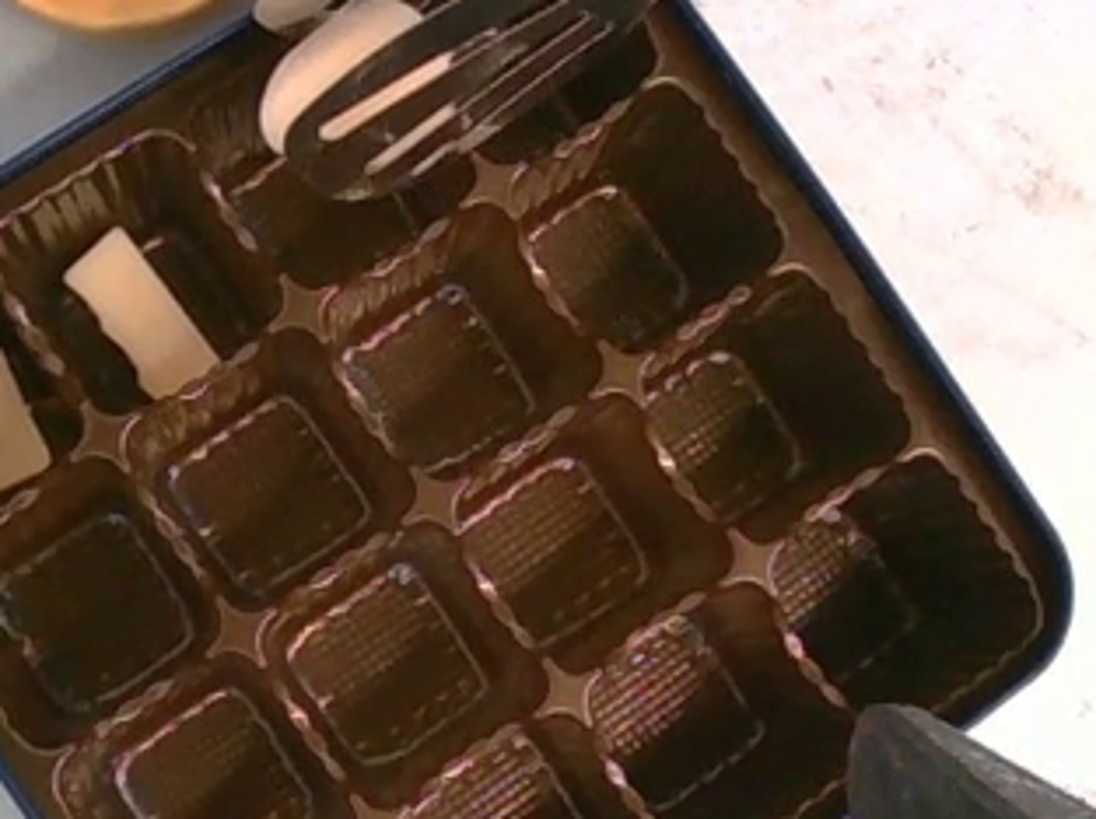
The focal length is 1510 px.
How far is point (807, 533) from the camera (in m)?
0.296
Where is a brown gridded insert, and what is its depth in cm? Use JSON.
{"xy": [421, 631], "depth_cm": 31.8}
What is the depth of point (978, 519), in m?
0.288
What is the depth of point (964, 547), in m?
0.296
